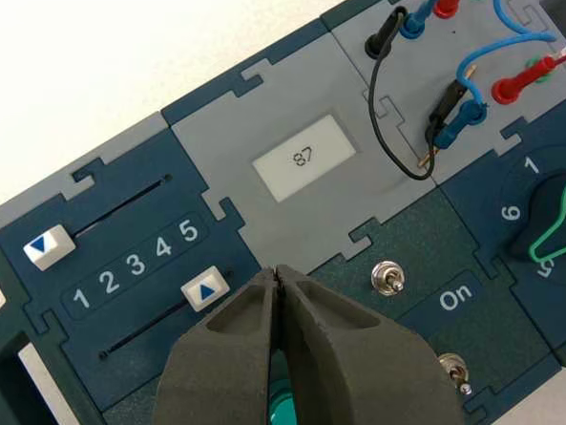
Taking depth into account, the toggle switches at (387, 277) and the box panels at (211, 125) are 116 mm apart.
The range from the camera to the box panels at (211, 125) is 207 mm.
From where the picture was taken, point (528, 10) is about 238 mm away.
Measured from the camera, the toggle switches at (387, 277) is 207 mm away.
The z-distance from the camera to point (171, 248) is 197 mm.
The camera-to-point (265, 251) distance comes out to 203 mm.
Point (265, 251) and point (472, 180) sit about 114 mm from each other.
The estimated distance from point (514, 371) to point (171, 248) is 179 mm.
